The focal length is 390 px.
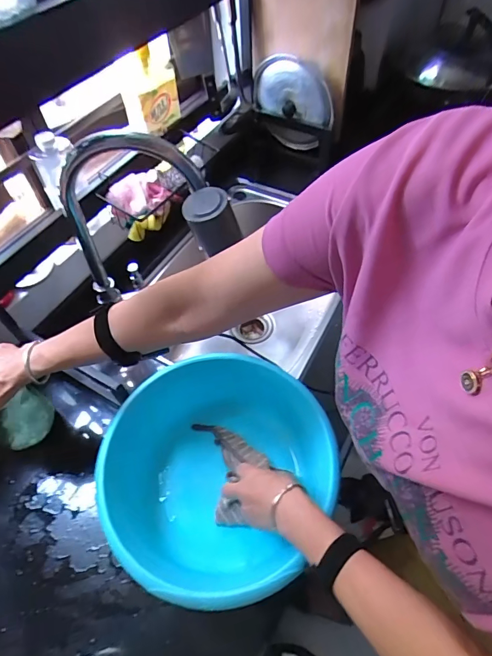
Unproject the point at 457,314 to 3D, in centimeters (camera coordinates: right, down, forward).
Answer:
(13.4, -0.9, 24.5)

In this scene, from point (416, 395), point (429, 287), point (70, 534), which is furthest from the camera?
point (70, 534)

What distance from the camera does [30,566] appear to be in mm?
550

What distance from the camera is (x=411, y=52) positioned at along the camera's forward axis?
1144 mm

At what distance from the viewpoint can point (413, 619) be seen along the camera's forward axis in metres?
0.31

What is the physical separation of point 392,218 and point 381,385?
14.1cm

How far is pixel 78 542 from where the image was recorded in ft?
1.86

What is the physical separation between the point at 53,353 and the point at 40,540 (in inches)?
12.08

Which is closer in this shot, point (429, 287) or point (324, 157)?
point (429, 287)

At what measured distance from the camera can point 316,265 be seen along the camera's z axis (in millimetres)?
325

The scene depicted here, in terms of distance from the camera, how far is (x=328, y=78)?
866 millimetres

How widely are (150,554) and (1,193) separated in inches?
27.05

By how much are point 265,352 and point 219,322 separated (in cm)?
55.8

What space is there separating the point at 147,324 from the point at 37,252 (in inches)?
14.26

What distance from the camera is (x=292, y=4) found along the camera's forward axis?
803mm

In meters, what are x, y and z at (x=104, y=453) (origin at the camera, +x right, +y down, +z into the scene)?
(-0.191, 0.170, 0.526)

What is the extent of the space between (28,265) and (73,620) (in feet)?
1.75

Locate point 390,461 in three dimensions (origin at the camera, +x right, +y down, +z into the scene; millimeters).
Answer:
(113, 105, 304)

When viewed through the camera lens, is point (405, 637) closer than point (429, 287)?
No

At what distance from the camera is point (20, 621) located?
513 millimetres

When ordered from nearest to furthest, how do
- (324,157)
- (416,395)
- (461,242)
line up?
(461,242), (416,395), (324,157)

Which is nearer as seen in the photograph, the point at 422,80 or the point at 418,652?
the point at 418,652

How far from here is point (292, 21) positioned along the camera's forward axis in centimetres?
81.8
